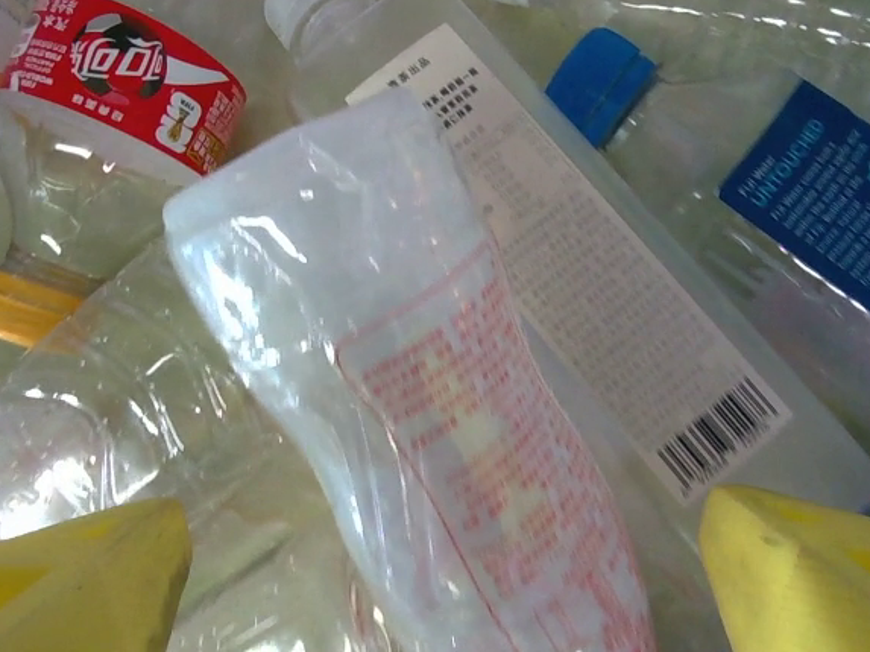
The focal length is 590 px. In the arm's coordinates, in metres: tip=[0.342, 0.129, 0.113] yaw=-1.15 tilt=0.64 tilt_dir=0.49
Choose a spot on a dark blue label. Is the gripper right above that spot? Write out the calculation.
Dark blue label: at (825, 184)
Spot straight below the gripper: (444, 516)
Gap right in the picture: about 0.092 m
Gap up in the picture: about 0.068 m
Picture right, in the arm's axes = (cos(yaw), sin(yaw)) = (cos(-1.15), sin(-1.15)) = (0.408, -0.913)
Picture up, in the arm's axes = (-sin(yaw), cos(yaw)) = (0.913, 0.408)
Move = gap right * picture right + gap up * picture up = 0.092 * (0.408, -0.913) + 0.068 * (0.913, 0.408) = (0.100, -0.056) m
Goal = tip + move = (0.342, 0.129) + (0.100, -0.056) = (0.442, 0.073) m
Length of the move = sqrt(0.100^2 + (-0.056)^2) = 0.115 m
Lined up (within 0.02 m)? 0.115 >= 0.02, so no
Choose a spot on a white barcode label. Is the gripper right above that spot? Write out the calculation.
White barcode label: at (696, 409)
Spot straight below the gripper: (444, 516)
Gap right in the picture: about 0.054 m
Gap up in the picture: about 0.016 m
Picture right, in the arm's axes = (cos(yaw), sin(yaw)) = (cos(-1.15), sin(-1.15)) = (0.408, -0.913)
Picture up, in the arm's axes = (-sin(yaw), cos(yaw)) = (0.913, 0.408)
Move = gap right * picture right + gap up * picture up = 0.054 * (0.408, -0.913) + 0.016 * (0.913, 0.408) = (0.037, -0.043) m
Goal = tip + move = (0.342, 0.129) + (0.037, -0.043) = (0.379, 0.086) m
Length of the move = sqrt(0.037^2 + (-0.043)^2) = 0.057 m
Lined up (within 0.02 m)? 0.057 >= 0.02, so no
